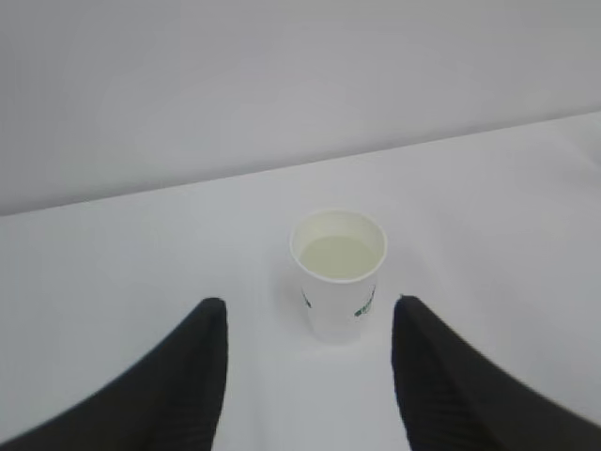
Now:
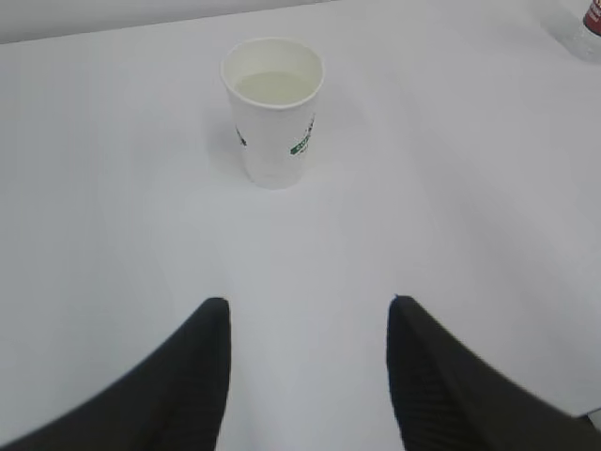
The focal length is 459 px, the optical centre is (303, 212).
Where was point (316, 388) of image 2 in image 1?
out of view
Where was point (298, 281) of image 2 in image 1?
out of view
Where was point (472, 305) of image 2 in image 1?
out of view
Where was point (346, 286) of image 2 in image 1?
out of view
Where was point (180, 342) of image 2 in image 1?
on the gripper
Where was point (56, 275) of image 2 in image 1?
out of view
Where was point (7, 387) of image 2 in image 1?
out of view
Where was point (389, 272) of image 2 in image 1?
out of view
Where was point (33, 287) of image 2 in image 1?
out of view
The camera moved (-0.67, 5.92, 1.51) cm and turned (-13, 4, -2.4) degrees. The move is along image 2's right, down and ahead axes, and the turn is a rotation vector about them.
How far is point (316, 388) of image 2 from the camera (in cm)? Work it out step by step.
Match in image 1: out of view, so can't triangulate
Depth: about 30.3 cm
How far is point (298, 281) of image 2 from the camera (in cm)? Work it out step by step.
Match in image 1: out of view, so can't triangulate
Depth: about 34.8 cm
